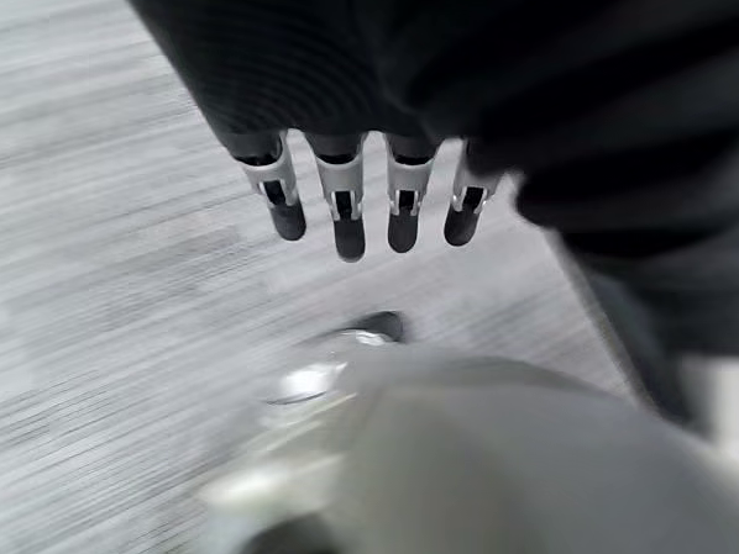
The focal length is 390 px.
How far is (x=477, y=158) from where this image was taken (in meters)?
0.07

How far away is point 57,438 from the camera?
0.47 meters

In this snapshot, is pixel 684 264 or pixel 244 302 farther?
pixel 244 302

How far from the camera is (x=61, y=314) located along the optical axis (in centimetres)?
49.5

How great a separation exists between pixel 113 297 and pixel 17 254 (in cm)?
12.7

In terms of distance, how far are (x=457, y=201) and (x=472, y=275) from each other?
47.3cm

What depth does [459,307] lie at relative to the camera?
1.940 feet

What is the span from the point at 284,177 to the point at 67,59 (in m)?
0.65

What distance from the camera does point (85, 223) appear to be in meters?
0.52

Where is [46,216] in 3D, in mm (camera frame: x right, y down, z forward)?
(-421, -78, 515)

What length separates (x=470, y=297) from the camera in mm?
598

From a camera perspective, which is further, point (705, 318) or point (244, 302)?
point (244, 302)

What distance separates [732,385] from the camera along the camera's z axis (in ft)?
0.50

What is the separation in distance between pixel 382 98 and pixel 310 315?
19.32 inches

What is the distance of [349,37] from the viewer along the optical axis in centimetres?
6.2

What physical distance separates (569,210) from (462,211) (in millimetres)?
83

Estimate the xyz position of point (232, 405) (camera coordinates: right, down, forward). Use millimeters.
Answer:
(-181, 171, 509)

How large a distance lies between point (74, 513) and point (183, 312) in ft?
0.88

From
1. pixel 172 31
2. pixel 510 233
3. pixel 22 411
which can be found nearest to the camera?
pixel 172 31

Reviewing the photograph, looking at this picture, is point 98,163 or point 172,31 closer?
point 172,31

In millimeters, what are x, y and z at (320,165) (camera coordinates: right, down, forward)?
(-16, -37, 131)

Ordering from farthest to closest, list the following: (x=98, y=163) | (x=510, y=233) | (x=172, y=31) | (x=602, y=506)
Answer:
(x=510, y=233) → (x=98, y=163) → (x=602, y=506) → (x=172, y=31)

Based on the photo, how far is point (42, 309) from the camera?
19.40 inches
